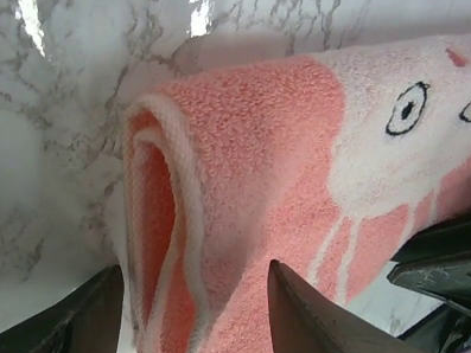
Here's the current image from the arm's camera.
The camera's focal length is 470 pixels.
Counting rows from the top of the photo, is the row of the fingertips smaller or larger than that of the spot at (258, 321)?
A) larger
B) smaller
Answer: B
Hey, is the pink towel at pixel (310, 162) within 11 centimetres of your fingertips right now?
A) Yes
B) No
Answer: A
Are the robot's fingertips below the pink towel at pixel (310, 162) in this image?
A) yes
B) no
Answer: A
